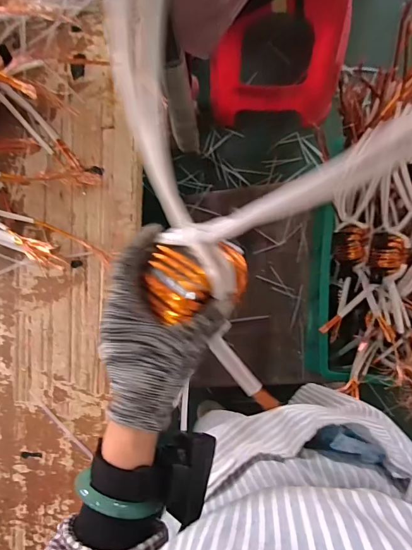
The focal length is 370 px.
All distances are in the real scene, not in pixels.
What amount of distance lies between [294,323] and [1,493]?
816mm

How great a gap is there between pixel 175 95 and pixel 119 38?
388mm

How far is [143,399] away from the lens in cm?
25.0

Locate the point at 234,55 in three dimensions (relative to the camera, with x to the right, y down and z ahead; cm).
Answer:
(5.7, -52.1, 110.9)

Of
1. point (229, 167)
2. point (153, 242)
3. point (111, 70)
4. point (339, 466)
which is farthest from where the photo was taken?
point (229, 167)

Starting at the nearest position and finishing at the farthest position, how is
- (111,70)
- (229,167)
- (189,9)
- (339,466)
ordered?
(339,466) → (111,70) → (189,9) → (229,167)

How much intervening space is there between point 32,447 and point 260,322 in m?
0.685

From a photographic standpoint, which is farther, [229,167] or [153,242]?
[229,167]

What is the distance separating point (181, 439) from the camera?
28.7 centimetres

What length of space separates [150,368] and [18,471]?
15.79 inches

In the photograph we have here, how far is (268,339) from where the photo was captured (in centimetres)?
102.9

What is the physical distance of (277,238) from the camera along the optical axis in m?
1.127

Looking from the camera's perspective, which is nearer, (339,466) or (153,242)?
(153,242)

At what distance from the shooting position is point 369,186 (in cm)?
86.1

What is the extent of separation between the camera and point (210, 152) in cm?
136.9

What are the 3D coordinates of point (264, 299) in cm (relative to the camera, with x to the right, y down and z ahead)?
(15.1, 9.5, 105.0)

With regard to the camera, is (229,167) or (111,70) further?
(229,167)

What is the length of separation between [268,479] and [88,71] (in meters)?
0.594

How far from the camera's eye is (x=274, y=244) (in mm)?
1126

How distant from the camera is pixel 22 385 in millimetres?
511

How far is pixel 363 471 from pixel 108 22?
0.656 meters

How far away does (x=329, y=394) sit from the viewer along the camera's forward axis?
24.56 inches

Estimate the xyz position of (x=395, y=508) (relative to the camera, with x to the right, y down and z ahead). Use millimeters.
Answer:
(113, 144, 212)
